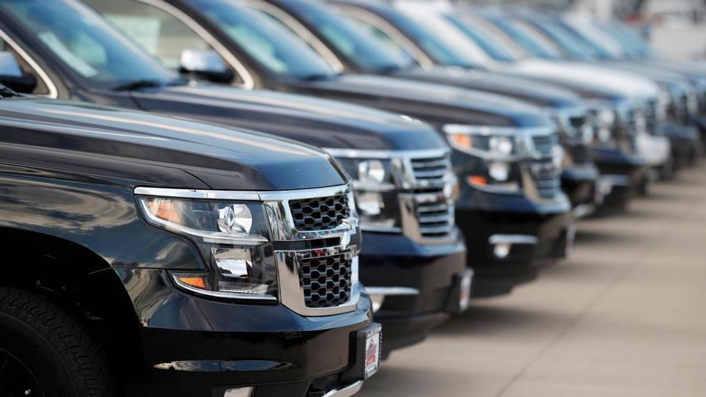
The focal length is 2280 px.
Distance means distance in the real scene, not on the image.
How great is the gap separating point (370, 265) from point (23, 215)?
389 centimetres

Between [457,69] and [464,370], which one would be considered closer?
[464,370]

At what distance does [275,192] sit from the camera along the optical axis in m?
7.77

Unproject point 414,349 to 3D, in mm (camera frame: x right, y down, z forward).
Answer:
(366, 891, 13479)

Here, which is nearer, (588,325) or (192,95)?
(192,95)

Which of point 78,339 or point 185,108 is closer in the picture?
point 78,339

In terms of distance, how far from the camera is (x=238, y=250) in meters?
7.57

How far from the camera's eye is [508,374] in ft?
40.9

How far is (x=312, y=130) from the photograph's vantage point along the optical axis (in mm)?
11484

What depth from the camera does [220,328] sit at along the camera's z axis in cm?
739

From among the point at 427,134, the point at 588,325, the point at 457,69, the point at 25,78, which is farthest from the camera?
the point at 457,69

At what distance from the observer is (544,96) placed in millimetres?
19098

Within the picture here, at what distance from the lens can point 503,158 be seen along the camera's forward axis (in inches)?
576

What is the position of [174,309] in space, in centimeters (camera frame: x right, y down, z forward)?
(-57, 36, 735)

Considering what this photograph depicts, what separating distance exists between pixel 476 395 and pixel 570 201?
24.5 ft

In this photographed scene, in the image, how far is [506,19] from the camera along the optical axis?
3078 cm

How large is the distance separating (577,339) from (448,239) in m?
2.71

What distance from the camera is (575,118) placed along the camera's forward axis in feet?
64.6

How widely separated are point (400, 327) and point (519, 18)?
22.9m

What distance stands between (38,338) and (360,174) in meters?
4.39

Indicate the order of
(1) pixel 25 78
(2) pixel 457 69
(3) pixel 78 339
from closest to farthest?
1. (3) pixel 78 339
2. (1) pixel 25 78
3. (2) pixel 457 69

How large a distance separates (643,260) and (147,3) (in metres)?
7.55

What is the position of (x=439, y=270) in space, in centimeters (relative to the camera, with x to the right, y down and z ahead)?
(43, 36, 1146)
